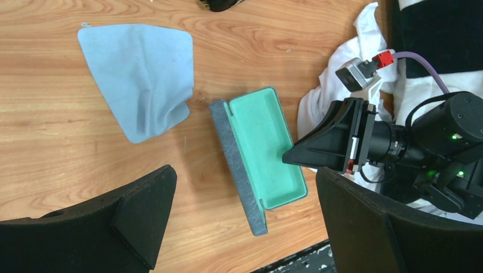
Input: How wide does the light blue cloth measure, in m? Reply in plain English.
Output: Just about 0.123 m.
